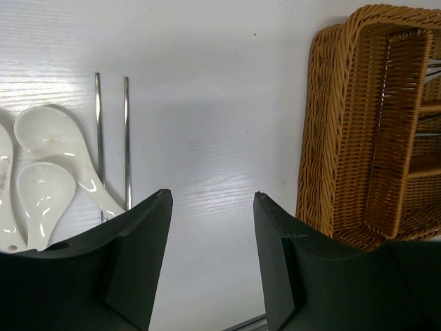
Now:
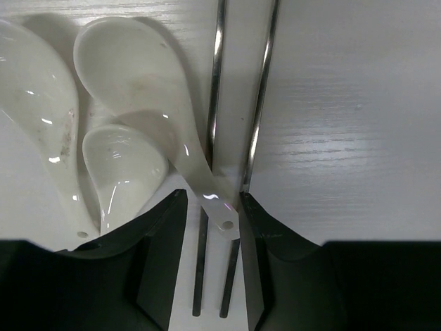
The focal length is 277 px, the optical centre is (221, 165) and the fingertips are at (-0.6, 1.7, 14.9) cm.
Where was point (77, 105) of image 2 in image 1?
[12, 155]
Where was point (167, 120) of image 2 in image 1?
[72, 158]
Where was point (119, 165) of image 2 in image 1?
[43, 188]
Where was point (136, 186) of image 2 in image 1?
[54, 202]
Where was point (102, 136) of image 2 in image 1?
[31, 170]
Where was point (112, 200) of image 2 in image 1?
[36, 215]
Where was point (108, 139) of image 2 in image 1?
[36, 171]
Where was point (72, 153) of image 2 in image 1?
[7, 187]
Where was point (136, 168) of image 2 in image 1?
[54, 188]
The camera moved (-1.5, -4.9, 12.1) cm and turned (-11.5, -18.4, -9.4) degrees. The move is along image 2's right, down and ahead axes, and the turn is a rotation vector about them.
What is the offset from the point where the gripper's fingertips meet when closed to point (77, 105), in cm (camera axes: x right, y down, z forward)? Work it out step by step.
Match in image 1: (12, 155)
Lens distortion: small
Without the rotation = (12, 155) rotated by (11.5, 18.4, 9.4) degrees = (131, 81)
Disparity in x = 131 − 77 = 54 px
Pixels from centre = 131 − 221 = -90 px
Depth = (focal length × move right − pixels from centre × move ahead) / disparity = (277 × (-1.5) − (-90) × 12.1) / 54 = (-415.5 − (-1089)) / 54 = 673.5 / 54 = 12.5 cm
Right of the camera = (x − centre x) × depth / focal length = (77 − 221) × 12.5 / 277 = -6.5 cm
Down from the camera = (y − centre y) × depth / focal length = (105 − 165) × 12.5 / 277 = -2.7 cm
From the fingertips = (right, down, depth) − fingertips = (-6.5, -2.7, 12.5) − (-0.6, 1.7, 14.9) = (-5.9, -4.4, -2.4) cm
Would closing now pinch that exact spot? no
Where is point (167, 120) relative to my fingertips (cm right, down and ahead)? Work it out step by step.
Match in image 1: (72, 158)
Lens distortion: small
Without the rotation = (72, 158) rotated by (11.5, 18.4, 9.4) degrees = (177, 89)
Disparity in y = 89 − 120 = -31 px
Pixels from centre = 89 − 165 = -76 px
Depth = (focal length × move down − pixels from centre × move ahead) / disparity = (277 × (-4.9) − (-76) × 12.1) / (-31) = (-1357.3 − (-919.6)) / (-31) = -437.7 / (-31) = 14.1 cm
Right of the camera = (x − centre x) × depth / focal length = (167 − 221) × 14.1 / 277 = -2.7 cm
Down from the camera = (y − centre y) × depth / focal length = (120 − 165) × 14.1 / 277 = -2.3 cm
From the fingertips = (right, down, depth) − fingertips = (-2.7, -2.3, 14.1) − (-0.6, 1.7, 14.9) = (-2.1, -4.0, -0.8) cm
Would closing now pinch that exact spot? no
